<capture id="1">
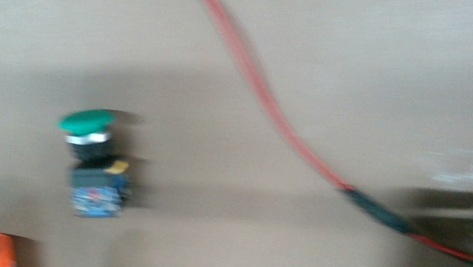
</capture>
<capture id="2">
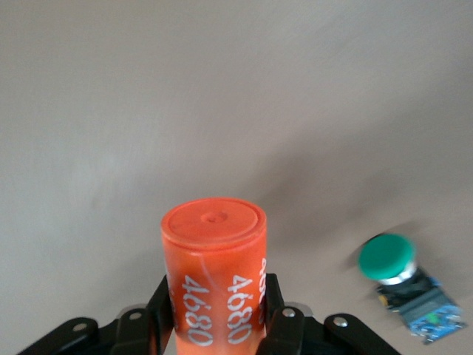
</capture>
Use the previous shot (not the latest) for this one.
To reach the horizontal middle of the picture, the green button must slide right.
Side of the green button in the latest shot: right.
